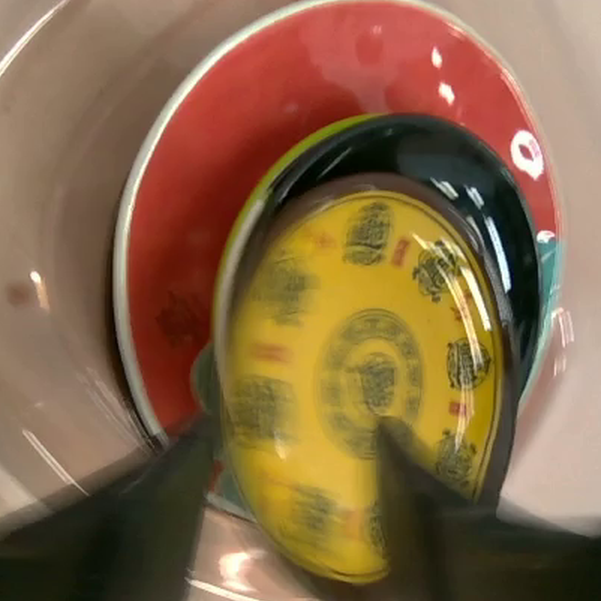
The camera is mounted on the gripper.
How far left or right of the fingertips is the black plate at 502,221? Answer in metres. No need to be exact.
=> Right: 0.08 m.
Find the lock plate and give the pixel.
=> Not in frame.
